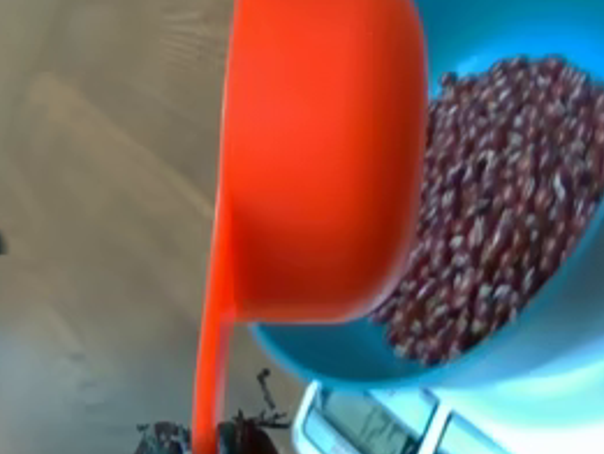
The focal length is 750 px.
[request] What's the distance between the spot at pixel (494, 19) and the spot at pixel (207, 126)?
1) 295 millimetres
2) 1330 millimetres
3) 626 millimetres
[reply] 1)
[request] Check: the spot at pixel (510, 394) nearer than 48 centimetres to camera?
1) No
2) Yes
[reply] 2)
